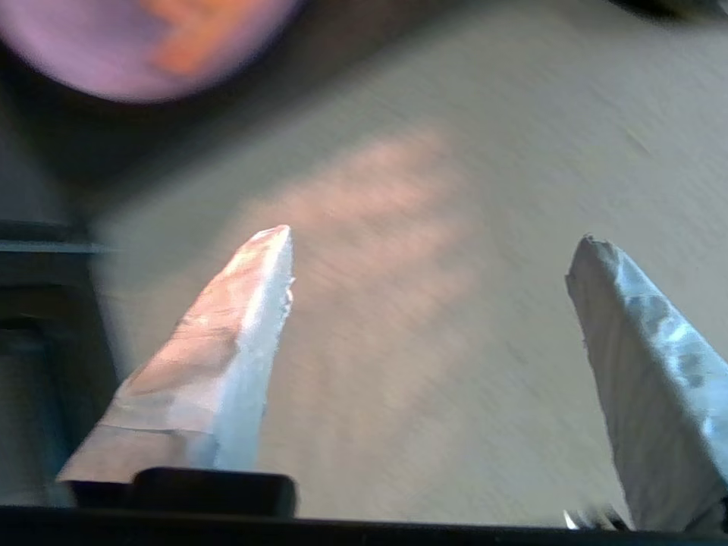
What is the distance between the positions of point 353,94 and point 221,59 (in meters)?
0.071

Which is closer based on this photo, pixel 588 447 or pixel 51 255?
pixel 588 447

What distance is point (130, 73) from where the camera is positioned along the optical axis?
0.852 ft

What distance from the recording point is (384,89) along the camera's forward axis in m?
0.266

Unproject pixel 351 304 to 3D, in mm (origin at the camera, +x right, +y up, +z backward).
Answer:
(-7, -18, -281)

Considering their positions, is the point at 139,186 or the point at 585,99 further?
the point at 139,186

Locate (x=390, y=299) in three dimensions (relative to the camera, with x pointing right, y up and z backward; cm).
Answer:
(1.5, -1.5, -27.2)

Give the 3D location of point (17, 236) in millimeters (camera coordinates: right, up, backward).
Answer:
(-207, 22, -299)

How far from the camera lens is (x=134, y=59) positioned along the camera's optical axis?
26.0 cm

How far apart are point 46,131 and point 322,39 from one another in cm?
18.8

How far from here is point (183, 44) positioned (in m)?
0.251

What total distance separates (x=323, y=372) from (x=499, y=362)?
10.2 cm

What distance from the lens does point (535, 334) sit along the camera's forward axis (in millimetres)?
244

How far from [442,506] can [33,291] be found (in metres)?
0.275

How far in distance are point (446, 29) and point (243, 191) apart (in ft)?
0.489

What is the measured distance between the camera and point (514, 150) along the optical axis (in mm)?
243

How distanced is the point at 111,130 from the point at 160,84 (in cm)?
6.5

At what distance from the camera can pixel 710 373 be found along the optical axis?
0.258 feet

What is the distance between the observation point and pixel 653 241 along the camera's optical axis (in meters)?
0.222

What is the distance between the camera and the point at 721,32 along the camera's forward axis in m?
0.208

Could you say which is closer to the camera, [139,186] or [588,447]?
[588,447]
